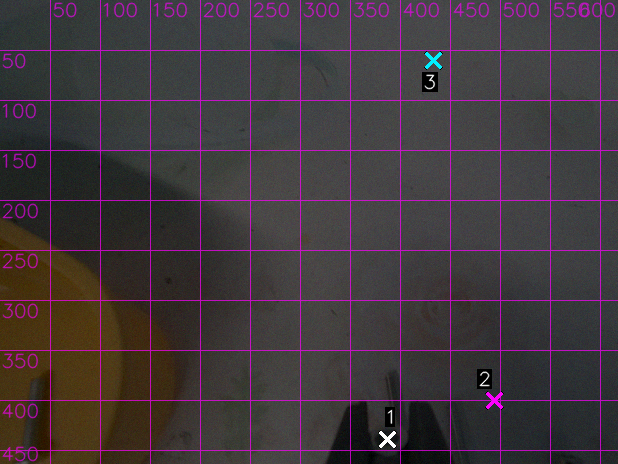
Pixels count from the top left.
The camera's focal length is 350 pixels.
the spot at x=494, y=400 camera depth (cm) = 17
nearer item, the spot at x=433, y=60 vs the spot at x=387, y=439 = spot at x=387, y=439
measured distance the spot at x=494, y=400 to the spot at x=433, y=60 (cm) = 21
